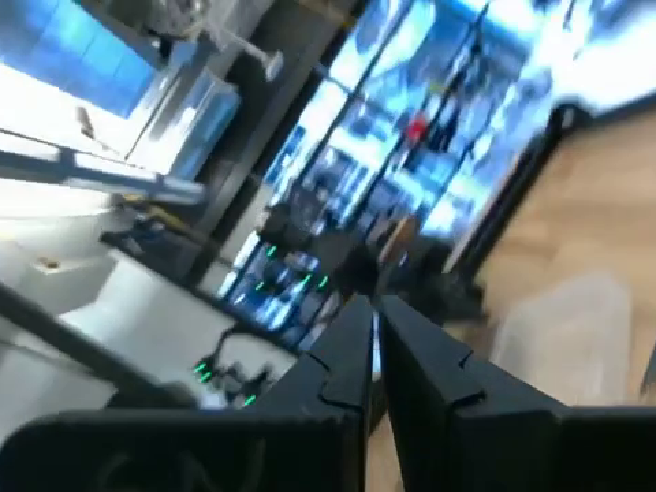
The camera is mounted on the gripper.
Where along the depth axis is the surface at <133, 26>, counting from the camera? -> Roughly 2.57 m.
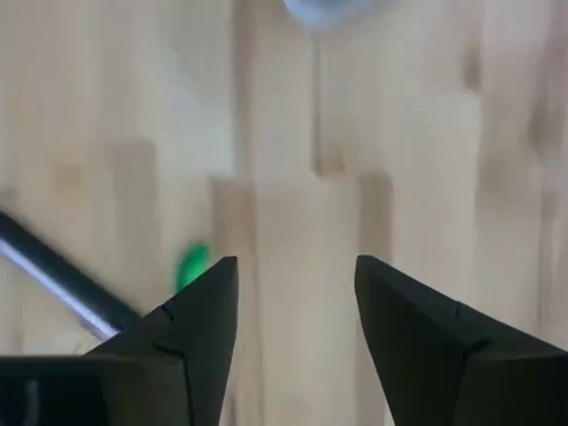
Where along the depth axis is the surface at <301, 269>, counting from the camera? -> Roughly 0.23 m.
